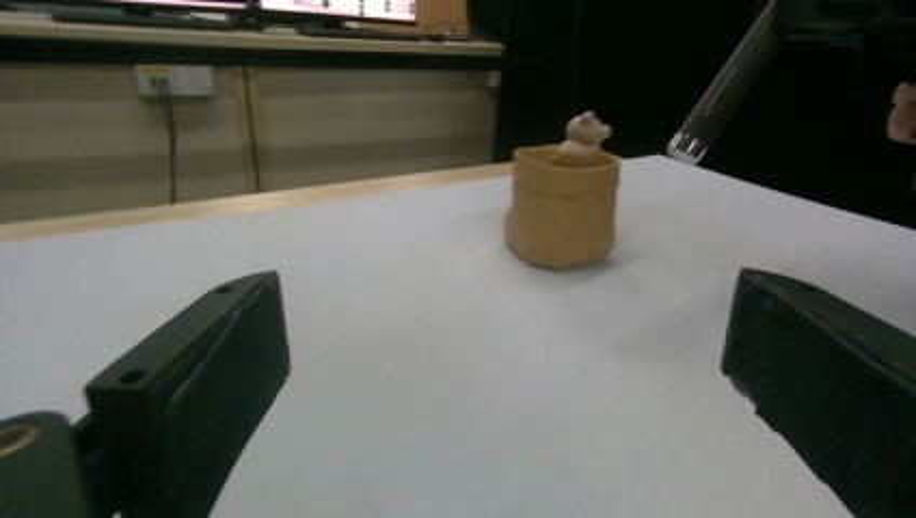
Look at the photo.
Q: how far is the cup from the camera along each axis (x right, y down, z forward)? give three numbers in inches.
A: (2.8, -1.3, 12.7)
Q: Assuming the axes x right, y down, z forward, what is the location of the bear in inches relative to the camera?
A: (3.7, -3.6, 13.7)
